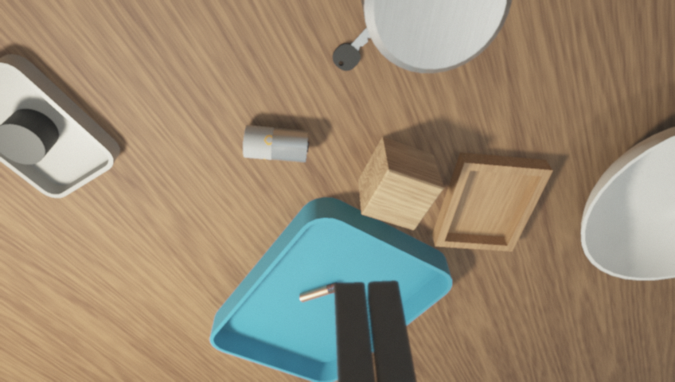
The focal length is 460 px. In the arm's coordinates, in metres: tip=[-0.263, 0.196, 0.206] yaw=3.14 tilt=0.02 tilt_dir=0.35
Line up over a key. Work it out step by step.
Key: pixel (350, 52)
Spot straight below the gripper: (342, 30)
Error right in the picture ≈ 0.005 m
Error up in the picture ≈ -0.014 m
Picture right, in the arm's axes = (cos(yaw), sin(yaw)) = (cos(3.14), sin(3.14)) = (-1.000, 0.002)
Picture up, in the arm's axes = (-sin(yaw), cos(yaw)) = (-0.002, -1.000)
Move = error right × picture right + error up × picture up = 0.005 × (-1.000, 0.002) + (-0.014) × (-0.002, -1.000) = (-0.005, 0.014) m
New position = tip + move = (-0.263, 0.196) + (-0.005, 0.014) = (-0.268, 0.210) m
Length of the move = √((-0.005)² + 0.014²) = 0.015 m
Already lined up (within 0.02 m)? 0.015 < 0.02, so yes
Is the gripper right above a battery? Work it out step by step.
Battery: pixel (275, 143)
Spot straight below the gripper: (342, 30)
Error right in the picture ≈ -0.055 m
Error up in the picture ≈ -0.078 m
Picture right, in the arm's axes = (cos(yaw), sin(yaw)) = (cos(3.14), sin(3.14)) = (-1.000, 0.002)
Picture up, in the arm's axes = (-sin(yaw), cos(yaw)) = (-0.002, -1.000)
Move = error right × picture right + error up × picture up = -0.055 × (-1.000, 0.002) + (-0.078) × (-0.002, -1.000) = (0.055, 0.078) m
New position = tip + move = (-0.263, 0.196) + (0.055, 0.078) = (-0.208, 0.274) m
Length of the move = √(0.055² + 0.078²) = 0.095 m
Lined up (within 0.02 m)? 0.095 ≥ 0.02, so no
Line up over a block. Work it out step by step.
Block: pixel (399, 184)
Spot straight below the gripper: (342, 30)
Error right in the picture ≈ 0.040 m
Error up in the picture ≈ -0.103 m
Picture right, in the arm's axes = (cos(yaw), sin(yaw)) = (cos(3.14), sin(3.14)) = (-1.000, 0.002)
Picture up, in the arm's axes = (-sin(yaw), cos(yaw)) = (-0.002, -1.000)
Move = error right × picture right + error up × picture up = 0.040 × (-1.000, 0.002) + (-0.103) × (-0.002, -1.000) = (-0.040, 0.103) m
New position = tip + move = (-0.263, 0.196) + (-0.040, 0.103) = (-0.303, 0.299) m
Length of the move = √((-0.040)² + 0.103²) = 0.110 m
Already lined up (within 0.02 m)? 0.110 ≥ 0.02, so no
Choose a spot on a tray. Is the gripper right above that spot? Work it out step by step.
Tray: pixel (489, 201)
Spot straight below the gripper: (342, 30)
Error right in the picture ≈ 0.134 m
Error up in the picture ≈ -0.163 m
Picture right, in the arm's axes = (cos(yaw), sin(yaw)) = (cos(3.14), sin(3.14)) = (-1.000, 0.002)
Picture up, in the arm's axes = (-sin(yaw), cos(yaw)) = (-0.002, -1.000)
Move = error right × picture right + error up × picture up = 0.134 × (-1.000, 0.002) + (-0.163) × (-0.002, -1.000) = (-0.134, 0.163) m
New position = tip + move = (-0.263, 0.196) + (-0.134, 0.163) = (-0.397, 0.359) m
Length of the move = √((-0.134)² + 0.163²) = 0.211 m
Lined up (within 0.02 m)? 0.211 ≥ 0.02, so no
